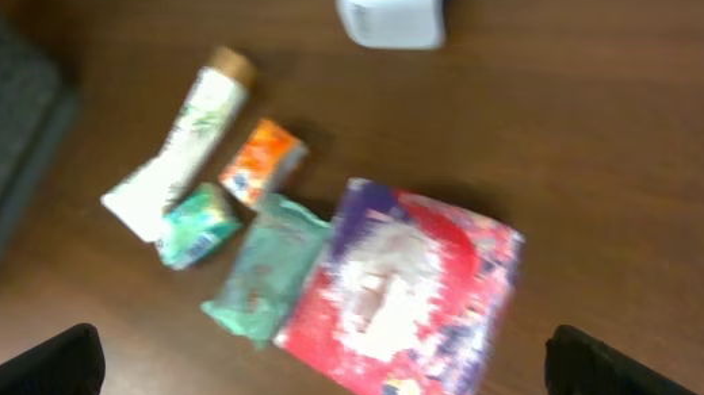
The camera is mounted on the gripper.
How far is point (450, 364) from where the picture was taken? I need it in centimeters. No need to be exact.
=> ~26 cm
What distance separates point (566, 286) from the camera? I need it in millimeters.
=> ~301 mm
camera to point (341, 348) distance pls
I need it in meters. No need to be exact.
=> ~0.28 m
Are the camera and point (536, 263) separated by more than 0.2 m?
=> Yes
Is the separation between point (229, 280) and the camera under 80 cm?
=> Yes
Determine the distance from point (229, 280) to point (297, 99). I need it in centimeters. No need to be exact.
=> ~20 cm
